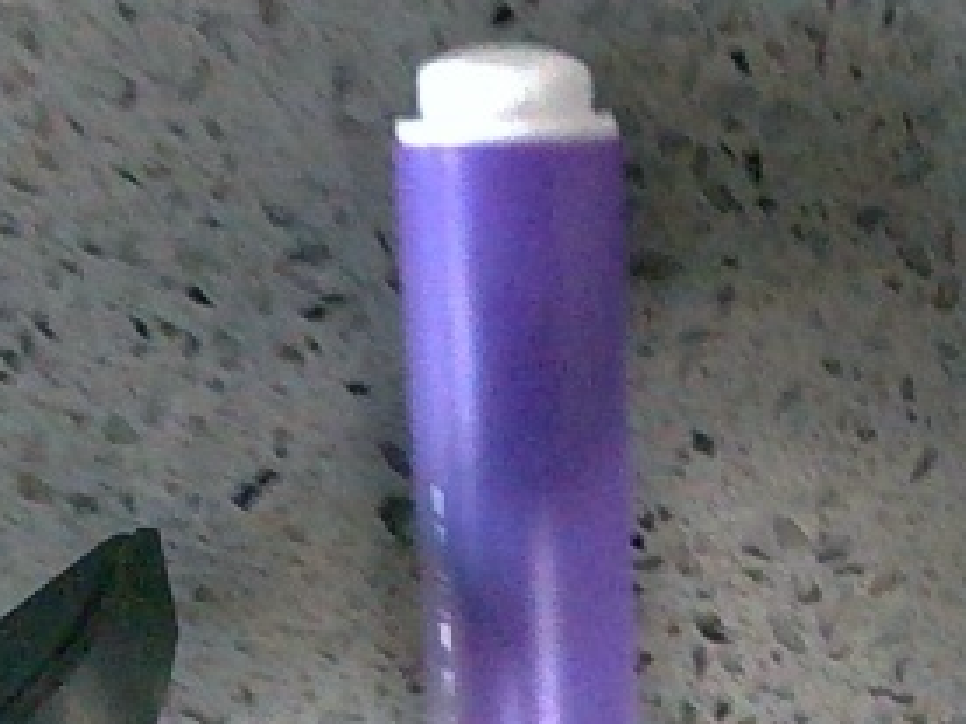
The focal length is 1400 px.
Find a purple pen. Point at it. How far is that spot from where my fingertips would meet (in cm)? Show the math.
Where the fingertips would meet: at (716, 591), depth ≈ 10.2 cm
Purple pen: at (505, 155), depth ≈ 9.0 cm
Ahead = object depth − fingertip depth = 9.0 − 10.2 = -1.2 cm
Right of the fingertips ≈ -1.5 cm
Down from the fingertips ≈ -3.0 cm
Distance = √(ahead² + right² + down²) = √((-1.2)² + (-1.5)² + (-3.0)²) = 3.6 cm
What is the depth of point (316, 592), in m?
0.107
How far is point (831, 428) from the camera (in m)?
0.107
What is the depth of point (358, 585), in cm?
10.7
